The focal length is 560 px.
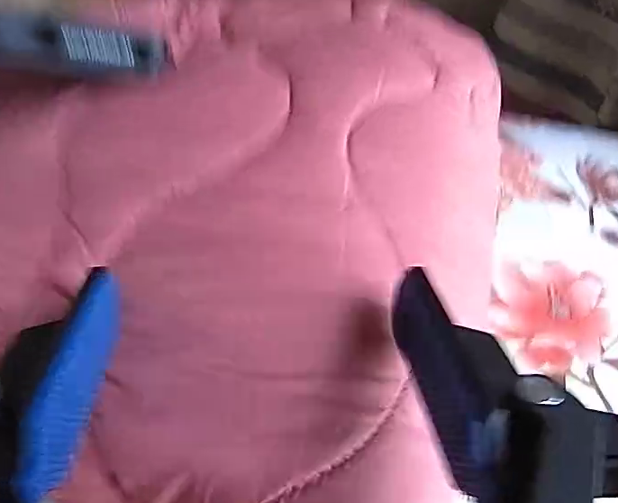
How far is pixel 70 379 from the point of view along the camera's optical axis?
0.300ft

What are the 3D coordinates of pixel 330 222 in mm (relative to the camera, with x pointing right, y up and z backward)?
(6, 8, -153)

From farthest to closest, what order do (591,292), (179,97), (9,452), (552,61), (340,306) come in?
(552,61)
(591,292)
(179,97)
(340,306)
(9,452)

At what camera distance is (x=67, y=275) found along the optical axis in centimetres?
13.6

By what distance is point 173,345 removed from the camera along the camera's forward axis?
130mm

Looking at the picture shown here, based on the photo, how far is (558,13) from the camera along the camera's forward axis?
67.5 centimetres

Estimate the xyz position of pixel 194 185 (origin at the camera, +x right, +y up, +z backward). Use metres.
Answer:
(-0.033, 0.019, -0.158)

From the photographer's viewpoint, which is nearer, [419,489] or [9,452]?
[9,452]

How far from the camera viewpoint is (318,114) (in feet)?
0.59

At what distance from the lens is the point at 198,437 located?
116 mm

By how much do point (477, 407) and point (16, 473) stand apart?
7.1 cm

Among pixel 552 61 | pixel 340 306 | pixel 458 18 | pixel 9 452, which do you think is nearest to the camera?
pixel 9 452

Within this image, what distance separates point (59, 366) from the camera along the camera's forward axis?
87mm

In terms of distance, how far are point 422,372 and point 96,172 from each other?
4.17 inches

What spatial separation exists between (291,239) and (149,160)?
48mm

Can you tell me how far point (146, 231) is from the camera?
0.487 feet

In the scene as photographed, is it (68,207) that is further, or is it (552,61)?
(552,61)

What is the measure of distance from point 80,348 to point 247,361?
0.04 meters

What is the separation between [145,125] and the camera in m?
0.16

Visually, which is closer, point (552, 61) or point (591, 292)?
point (591, 292)

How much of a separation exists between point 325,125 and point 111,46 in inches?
2.95

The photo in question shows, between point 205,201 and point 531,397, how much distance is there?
0.10 meters

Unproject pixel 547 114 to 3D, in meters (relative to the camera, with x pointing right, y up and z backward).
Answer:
(0.343, 0.180, -0.726)
